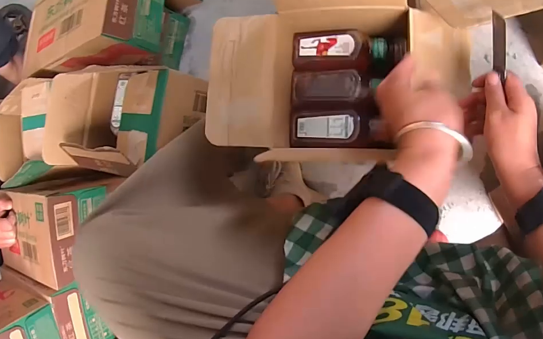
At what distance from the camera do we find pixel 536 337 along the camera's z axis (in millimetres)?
244

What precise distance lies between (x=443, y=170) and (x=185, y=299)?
0.906 feet

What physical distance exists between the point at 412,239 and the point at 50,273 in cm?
67.1

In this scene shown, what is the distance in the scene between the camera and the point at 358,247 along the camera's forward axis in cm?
24.0

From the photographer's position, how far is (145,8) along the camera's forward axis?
0.636 metres

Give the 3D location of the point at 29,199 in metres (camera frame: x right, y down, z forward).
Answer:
(-0.510, 0.032, 0.607)

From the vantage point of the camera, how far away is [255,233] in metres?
0.468

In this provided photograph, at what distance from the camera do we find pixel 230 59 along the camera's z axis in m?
0.437

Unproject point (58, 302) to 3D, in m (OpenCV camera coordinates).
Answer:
(-0.472, 0.247, 0.615)

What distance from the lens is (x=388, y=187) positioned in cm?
24.7

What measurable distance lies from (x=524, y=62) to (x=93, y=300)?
83.8 centimetres

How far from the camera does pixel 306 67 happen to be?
498 millimetres

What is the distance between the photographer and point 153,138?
51.5cm

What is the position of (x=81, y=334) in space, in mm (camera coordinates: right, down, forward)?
(-462, 345, 668)

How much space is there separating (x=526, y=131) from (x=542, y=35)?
0.499m

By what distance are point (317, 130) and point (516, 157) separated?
26.9 centimetres

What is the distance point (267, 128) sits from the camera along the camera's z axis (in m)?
0.440

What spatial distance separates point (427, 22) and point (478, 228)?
452 mm
